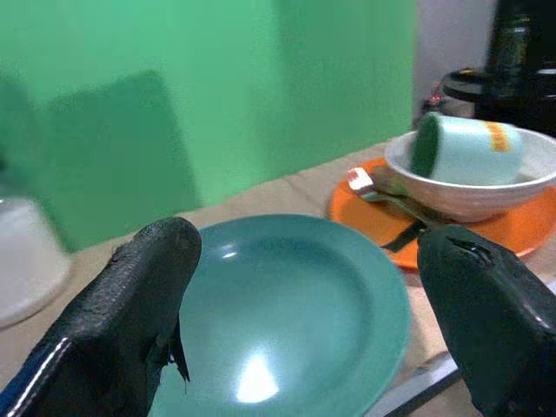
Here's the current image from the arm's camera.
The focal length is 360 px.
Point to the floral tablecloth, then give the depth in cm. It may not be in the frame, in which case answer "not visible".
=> not visible
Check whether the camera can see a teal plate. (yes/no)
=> yes
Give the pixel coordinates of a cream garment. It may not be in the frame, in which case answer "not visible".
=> not visible
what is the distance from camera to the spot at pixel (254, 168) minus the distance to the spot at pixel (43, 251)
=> 15.1 centimetres
